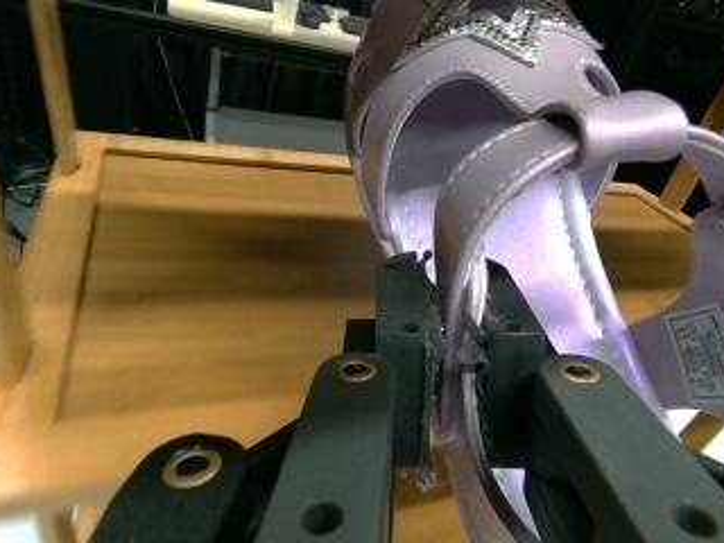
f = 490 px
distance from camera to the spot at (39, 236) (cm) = 20.3
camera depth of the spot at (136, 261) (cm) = 20.9
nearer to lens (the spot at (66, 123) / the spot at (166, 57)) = spot at (66, 123)
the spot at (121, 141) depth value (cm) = 29.0
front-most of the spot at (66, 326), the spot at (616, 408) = spot at (616, 408)
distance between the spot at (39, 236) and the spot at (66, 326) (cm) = 5.8
